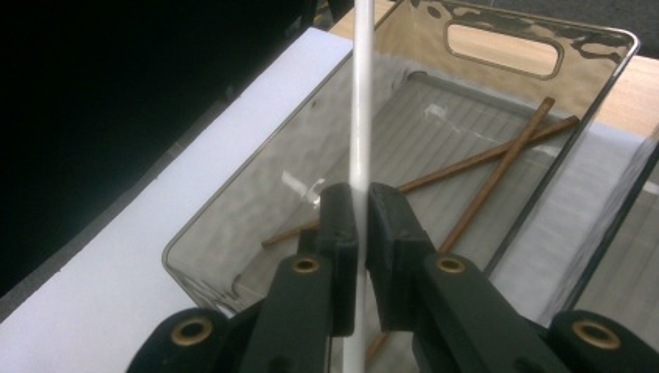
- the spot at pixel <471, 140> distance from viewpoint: 0.26 metres.
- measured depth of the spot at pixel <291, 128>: 0.24 metres.
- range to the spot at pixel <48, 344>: 0.28 metres.
